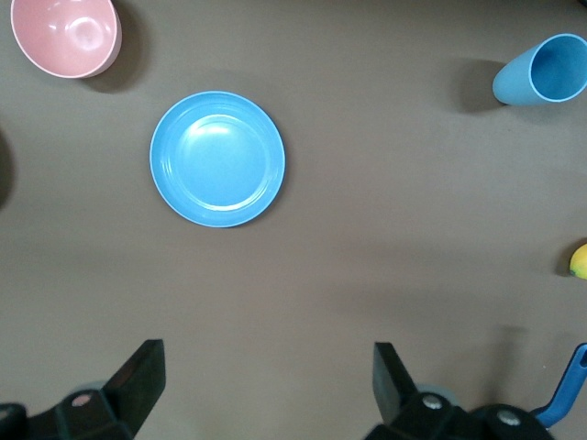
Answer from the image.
How far off is the sky-blue plate at (217,159) from whoever took this picture? A rough figure will do. About 54 cm.
Let me know the depth of the surface at (179,414). A rough figure will do. Looks like 63 cm.
Estimate the distance from the camera to the surface at (506,373). A rough figure will do. 61 cm from the camera.
Give me the direct distance from the sky-blue plate at (217,159) to the surface at (133,387). A rough figure will do. roughly 45 cm
What depth would a depth sensor at the camera report for the surface at (373,20)? A rough figure will do. It's about 51 cm away.
What's the camera depth reading for the surface at (133,387)? A rough figure will do. I'd say 12 cm.
Seen from the camera, which is farther off, the surface at (11,144) or the surface at (488,422)? The surface at (11,144), I'd say.
Say the depth of the surface at (191,181). A rough figure will do. The camera is 55 cm from the surface at (191,181).
